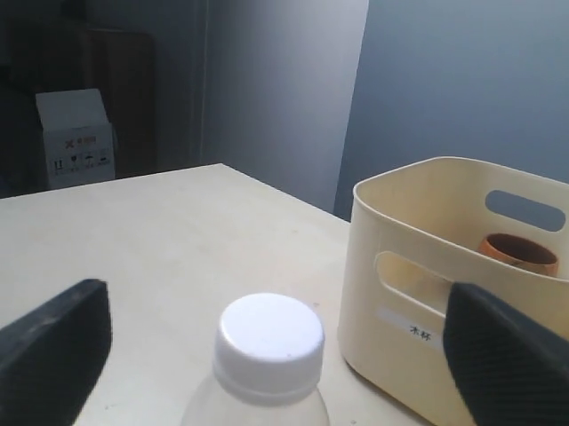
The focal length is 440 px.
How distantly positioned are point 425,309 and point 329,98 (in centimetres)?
97.5

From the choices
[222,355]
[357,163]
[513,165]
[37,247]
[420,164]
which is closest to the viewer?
[222,355]

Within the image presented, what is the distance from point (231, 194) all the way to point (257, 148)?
628 mm

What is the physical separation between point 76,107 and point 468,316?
1.417m

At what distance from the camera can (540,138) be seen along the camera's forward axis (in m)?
0.732

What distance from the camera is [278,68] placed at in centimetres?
116.5

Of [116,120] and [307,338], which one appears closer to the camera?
[307,338]

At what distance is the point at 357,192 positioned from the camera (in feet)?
1.127

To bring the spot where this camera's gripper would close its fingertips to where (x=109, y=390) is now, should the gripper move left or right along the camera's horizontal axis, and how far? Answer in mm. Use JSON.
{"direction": "left", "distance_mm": 38}

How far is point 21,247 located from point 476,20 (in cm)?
77.1

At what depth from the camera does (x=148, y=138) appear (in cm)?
165.8

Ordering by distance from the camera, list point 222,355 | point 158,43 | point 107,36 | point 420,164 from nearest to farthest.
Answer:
1. point 222,355
2. point 420,164
3. point 107,36
4. point 158,43

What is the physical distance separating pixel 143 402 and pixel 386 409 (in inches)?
6.81

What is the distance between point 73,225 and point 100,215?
0.133ft

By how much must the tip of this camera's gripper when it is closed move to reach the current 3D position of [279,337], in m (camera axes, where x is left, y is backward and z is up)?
(0.001, -0.028, -0.016)

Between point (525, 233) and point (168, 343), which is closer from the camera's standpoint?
point (168, 343)

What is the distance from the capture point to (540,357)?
7.9 centimetres

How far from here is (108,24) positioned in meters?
1.746

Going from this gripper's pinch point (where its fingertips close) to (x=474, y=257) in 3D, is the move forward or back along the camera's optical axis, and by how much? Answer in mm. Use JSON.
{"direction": "forward", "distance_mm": 137}

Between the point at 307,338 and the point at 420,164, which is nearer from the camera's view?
the point at 307,338

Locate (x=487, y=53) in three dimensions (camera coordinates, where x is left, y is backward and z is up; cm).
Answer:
(-35.4, -76.6, 24.4)

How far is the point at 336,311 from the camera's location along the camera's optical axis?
42.7cm

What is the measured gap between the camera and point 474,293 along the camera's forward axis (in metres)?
0.101

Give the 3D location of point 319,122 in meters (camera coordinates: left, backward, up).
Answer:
(-0.091, -1.084, 0.180)

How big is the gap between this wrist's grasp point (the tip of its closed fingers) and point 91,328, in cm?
4.9

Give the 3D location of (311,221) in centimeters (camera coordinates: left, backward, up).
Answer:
(-4.1, -62.1, -3.8)

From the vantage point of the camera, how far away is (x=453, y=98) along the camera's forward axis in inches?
32.38
